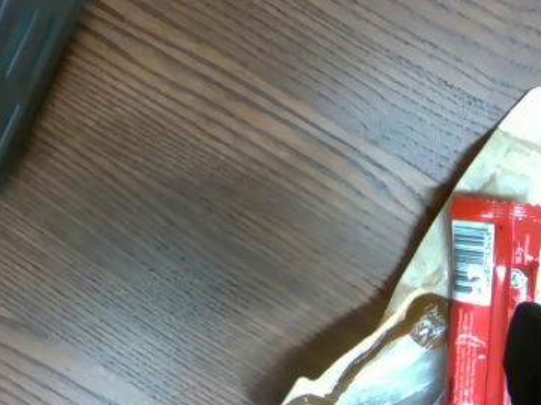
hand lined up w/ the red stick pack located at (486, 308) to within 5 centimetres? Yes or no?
No.
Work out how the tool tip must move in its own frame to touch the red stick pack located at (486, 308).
Right: 9.8 centimetres / down: 6.6 centimetres / forward: 7.7 centimetres.
